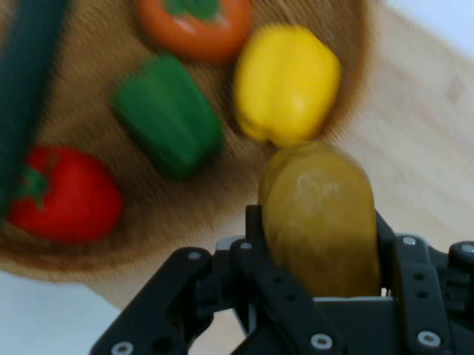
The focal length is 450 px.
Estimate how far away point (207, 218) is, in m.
0.340
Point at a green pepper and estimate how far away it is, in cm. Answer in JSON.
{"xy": [167, 123], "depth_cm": 33.0}
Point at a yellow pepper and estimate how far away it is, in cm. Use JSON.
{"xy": [287, 80], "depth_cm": 33.5}
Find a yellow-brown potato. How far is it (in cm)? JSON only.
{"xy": [321, 221], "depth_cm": 15.7}
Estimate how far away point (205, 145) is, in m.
0.336
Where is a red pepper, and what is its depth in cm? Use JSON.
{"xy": [64, 194], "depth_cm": 31.2}
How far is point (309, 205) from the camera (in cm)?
15.8
